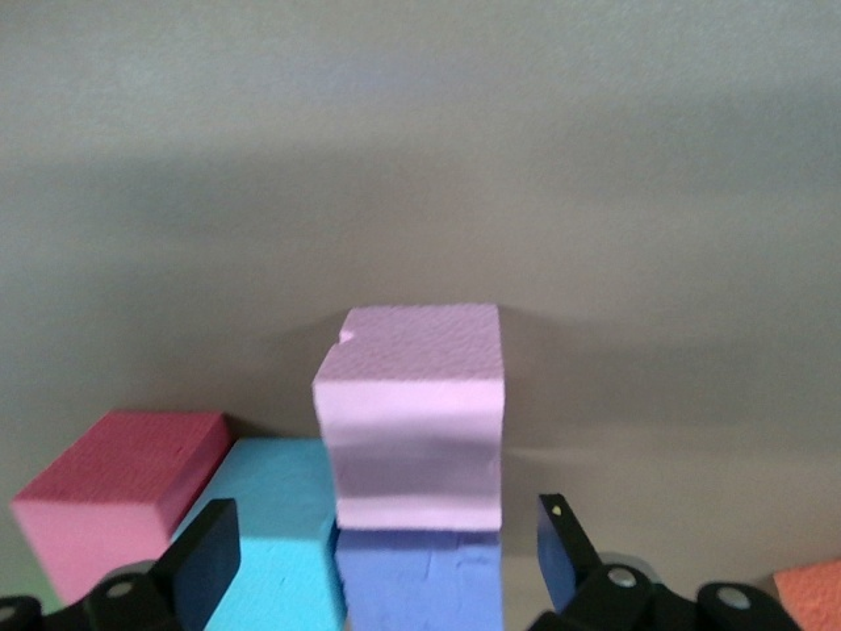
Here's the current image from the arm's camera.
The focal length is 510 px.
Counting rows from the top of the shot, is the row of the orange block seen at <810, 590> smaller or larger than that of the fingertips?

larger

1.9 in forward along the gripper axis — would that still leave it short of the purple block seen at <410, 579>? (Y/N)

N

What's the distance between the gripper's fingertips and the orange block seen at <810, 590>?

8.7 in

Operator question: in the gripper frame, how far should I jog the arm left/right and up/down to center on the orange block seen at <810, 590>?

right: 7.7 in and down: 3.1 in

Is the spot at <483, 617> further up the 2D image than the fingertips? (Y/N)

N

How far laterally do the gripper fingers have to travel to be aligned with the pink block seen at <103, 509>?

left: 4.3 in

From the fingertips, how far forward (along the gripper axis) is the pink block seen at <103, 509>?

1.0 in

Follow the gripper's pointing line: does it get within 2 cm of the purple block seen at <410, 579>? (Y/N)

N

